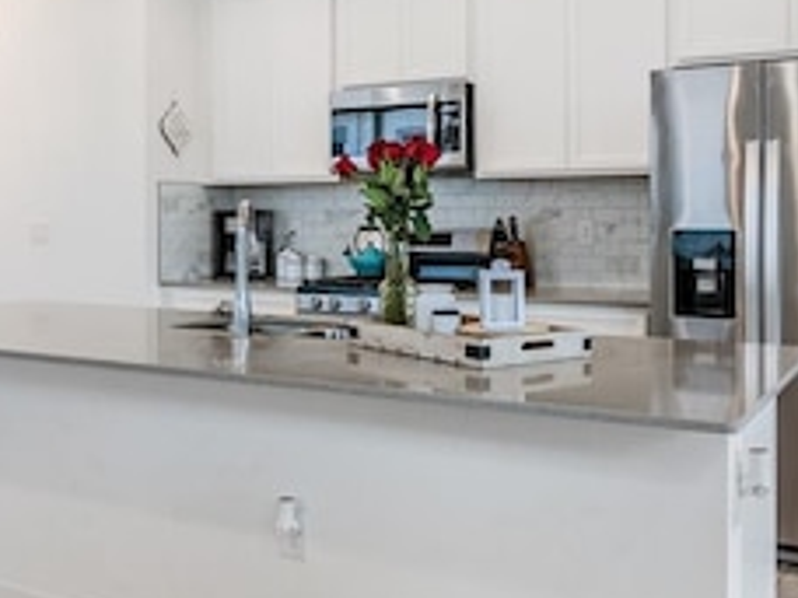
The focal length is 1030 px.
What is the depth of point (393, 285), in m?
2.643
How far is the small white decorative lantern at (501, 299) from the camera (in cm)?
249.6
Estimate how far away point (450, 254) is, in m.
4.848
